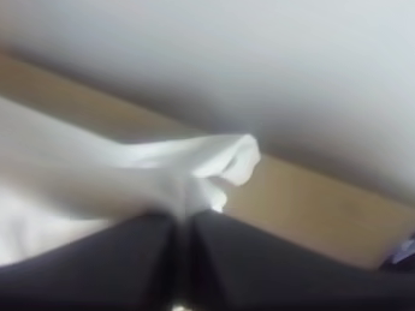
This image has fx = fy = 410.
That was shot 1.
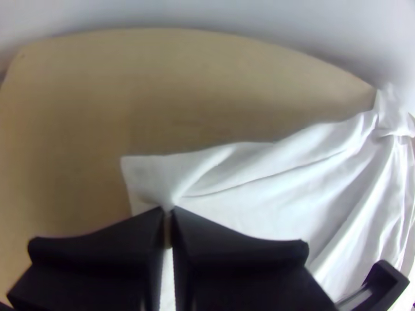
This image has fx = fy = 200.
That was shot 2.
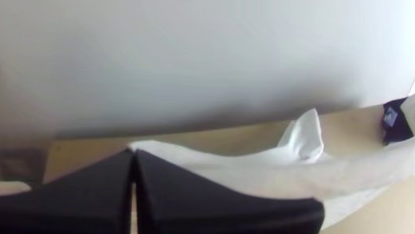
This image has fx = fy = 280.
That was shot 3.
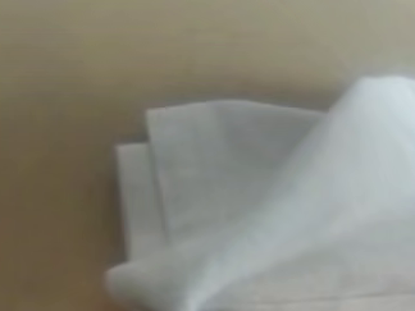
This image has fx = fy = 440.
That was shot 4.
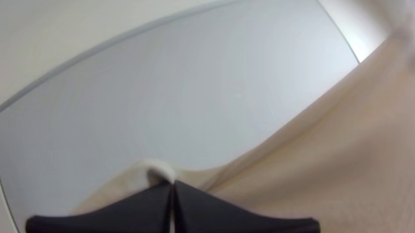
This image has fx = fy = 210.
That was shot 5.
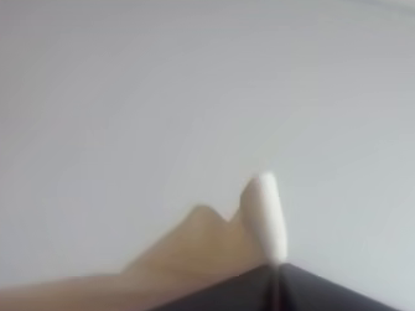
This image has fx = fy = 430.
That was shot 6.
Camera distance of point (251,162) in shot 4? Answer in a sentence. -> From where the picture was taken, point (251,162) in shot 4 is about 0.227 m away.
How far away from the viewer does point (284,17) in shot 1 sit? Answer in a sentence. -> Looking through the camera, point (284,17) in shot 1 is about 0.622 m away.
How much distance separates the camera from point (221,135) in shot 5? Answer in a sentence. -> The camera is separated from point (221,135) in shot 5 by 0.744 m.
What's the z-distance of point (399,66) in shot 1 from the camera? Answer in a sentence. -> Point (399,66) in shot 1 sits 0.582 m from the camera.
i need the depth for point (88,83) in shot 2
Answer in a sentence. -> The camera is separated from point (88,83) in shot 2 by 0.185 m.
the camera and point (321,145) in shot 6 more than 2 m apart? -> Nope.
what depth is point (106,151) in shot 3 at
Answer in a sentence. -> Point (106,151) in shot 3 appears at a camera distance of 0.656 m.
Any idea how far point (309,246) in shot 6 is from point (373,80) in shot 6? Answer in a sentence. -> The distance separating point (309,246) in shot 6 and point (373,80) in shot 6 is roughly 0.316 m.
